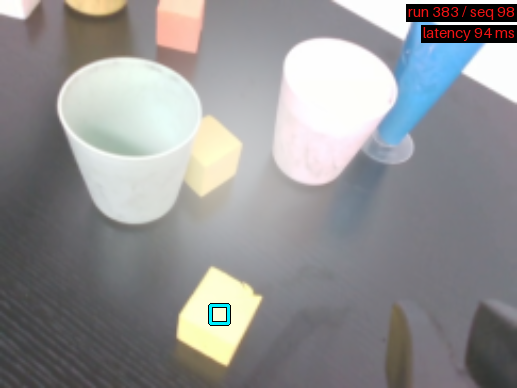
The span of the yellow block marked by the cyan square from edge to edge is 3.7 centimeters.
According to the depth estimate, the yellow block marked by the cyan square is 27.8 centimeters from the camera.
